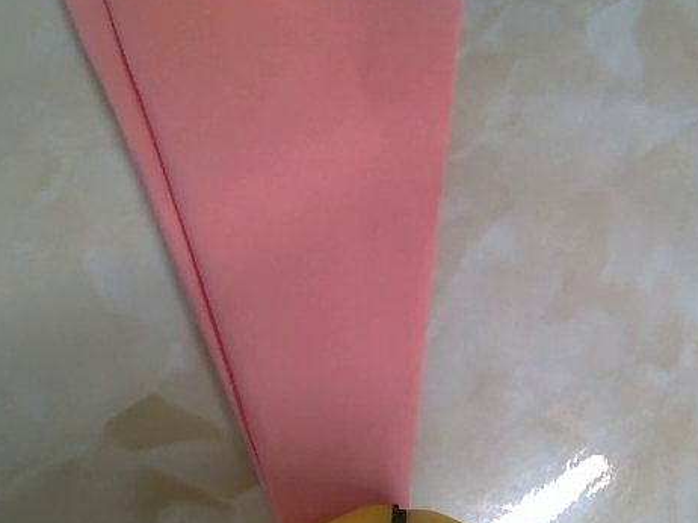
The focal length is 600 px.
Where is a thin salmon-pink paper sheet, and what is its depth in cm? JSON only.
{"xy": [280, 88], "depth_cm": 8.6}
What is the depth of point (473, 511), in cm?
10.2
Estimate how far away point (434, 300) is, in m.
0.101
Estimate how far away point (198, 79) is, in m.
0.082
